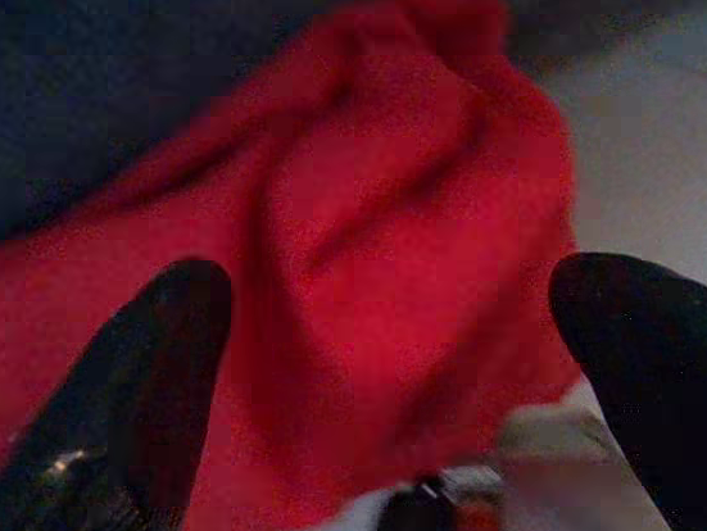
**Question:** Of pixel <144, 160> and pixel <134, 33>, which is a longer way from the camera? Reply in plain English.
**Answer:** Pixel <144, 160> is further.

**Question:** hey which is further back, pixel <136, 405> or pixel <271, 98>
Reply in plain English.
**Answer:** Pixel <271, 98> lies farther out.

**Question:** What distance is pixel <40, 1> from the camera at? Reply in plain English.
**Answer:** That's 87 millimetres.

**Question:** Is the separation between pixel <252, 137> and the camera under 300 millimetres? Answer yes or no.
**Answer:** Yes.

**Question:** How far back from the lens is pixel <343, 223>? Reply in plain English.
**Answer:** Around 102 millimetres.

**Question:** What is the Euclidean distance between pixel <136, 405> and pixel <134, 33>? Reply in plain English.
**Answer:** Looks like 73 millimetres.

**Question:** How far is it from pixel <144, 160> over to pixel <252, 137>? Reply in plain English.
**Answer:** Looks like 27 millimetres.

